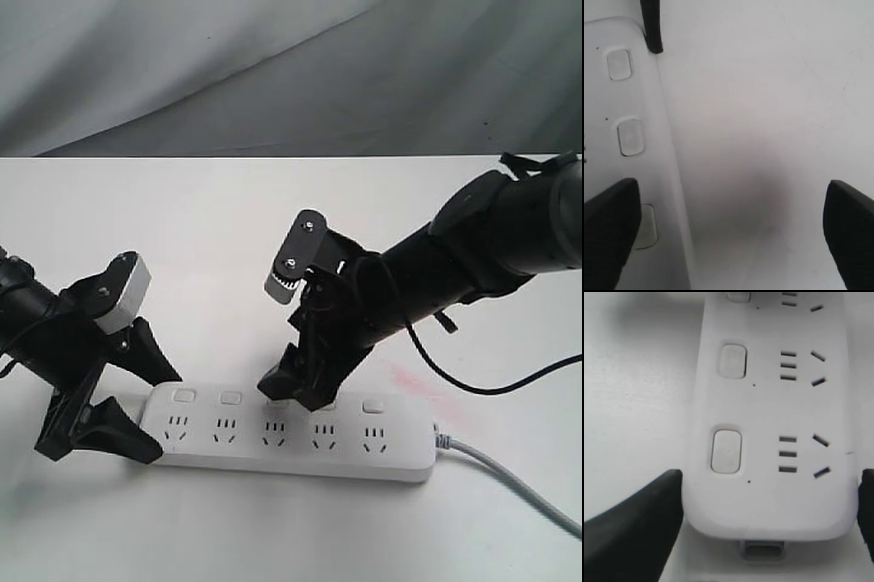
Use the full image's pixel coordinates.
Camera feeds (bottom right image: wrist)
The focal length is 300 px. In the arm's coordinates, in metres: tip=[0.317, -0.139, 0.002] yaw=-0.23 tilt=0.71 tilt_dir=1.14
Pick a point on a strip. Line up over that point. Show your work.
Strip: pixel (771, 498)
Going straight down, the gripper lands at: (774, 502)
Offset right in the image ≈ -0.003 m
Offset up in the image ≈ 0.000 m
Image right, in the arm's axes = (cos(yaw), sin(yaw)) = (cos(-0.23), sin(-0.23)) = (0.974, -0.228)
Image up, in the arm's axes = (-sin(yaw), cos(yaw)) = (0.228, 0.974)
Move = offset right · image right + offset up · image up = -0.003 · (0.974, -0.228) + 0.000 · (0.228, 0.974) = (-0.003, 0.001) m
New position = tip + move = (0.317, -0.139) + (-0.003, 0.001) = (0.314, -0.138) m
Length of the move = √((-0.003)² + 0.001²) = 0.003 m
Lined up already (within 0.02 m)? 0.003 < 0.02, so yes
